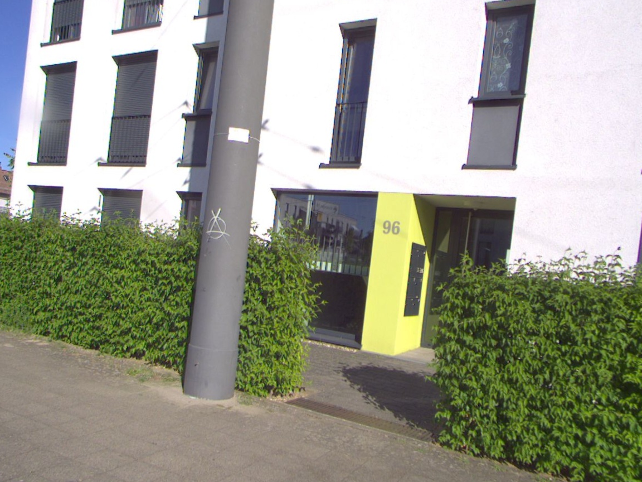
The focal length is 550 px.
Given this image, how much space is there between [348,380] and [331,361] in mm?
989

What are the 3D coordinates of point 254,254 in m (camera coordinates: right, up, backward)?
(-0.71, -0.14, -5.79)

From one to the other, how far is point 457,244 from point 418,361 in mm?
2286

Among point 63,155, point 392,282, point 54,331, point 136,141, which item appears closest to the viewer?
point 54,331

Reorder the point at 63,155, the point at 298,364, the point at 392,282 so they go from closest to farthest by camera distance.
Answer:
the point at 298,364, the point at 392,282, the point at 63,155

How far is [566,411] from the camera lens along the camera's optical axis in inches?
171

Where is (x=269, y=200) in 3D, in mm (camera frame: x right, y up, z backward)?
(-947, 700, -9924)

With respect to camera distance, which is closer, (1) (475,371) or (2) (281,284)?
(1) (475,371)

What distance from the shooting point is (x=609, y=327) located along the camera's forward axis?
4228 mm

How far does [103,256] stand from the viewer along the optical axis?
6.71m

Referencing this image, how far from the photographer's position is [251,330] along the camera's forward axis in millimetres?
5661

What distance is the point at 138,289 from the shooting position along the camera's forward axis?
253 inches

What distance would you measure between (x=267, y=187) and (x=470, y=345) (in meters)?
5.91

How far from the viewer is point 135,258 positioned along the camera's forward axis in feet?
21.2

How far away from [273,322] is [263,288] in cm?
38

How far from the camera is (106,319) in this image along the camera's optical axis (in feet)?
21.8

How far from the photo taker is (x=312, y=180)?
31.1 ft

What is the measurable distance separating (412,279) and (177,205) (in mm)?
4848

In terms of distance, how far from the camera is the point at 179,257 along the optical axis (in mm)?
6166

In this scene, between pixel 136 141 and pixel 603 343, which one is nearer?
pixel 603 343

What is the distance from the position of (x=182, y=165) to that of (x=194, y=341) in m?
6.23

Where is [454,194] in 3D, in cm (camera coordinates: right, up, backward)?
(195, 64, -839)

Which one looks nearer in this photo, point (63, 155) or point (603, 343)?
point (603, 343)
